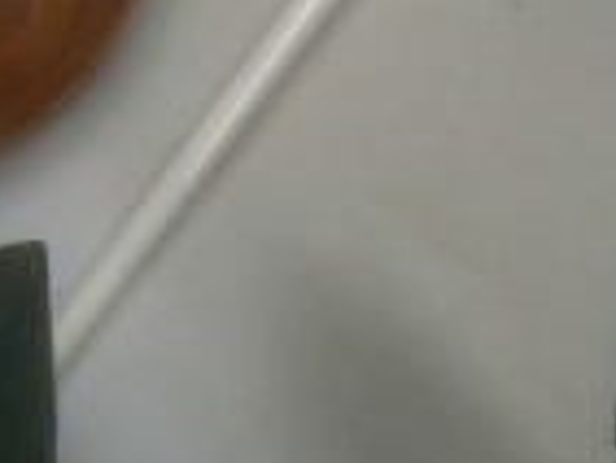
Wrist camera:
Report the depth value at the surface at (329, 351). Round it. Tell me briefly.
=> Estimated at 0.14 meters.
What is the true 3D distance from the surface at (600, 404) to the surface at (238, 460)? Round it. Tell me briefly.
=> My estimate is 0.05 meters.
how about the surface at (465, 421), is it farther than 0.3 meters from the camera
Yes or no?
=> no
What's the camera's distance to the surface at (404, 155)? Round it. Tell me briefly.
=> Close to 0.15 meters.
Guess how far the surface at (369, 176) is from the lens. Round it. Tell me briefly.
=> Approximately 0.15 meters.
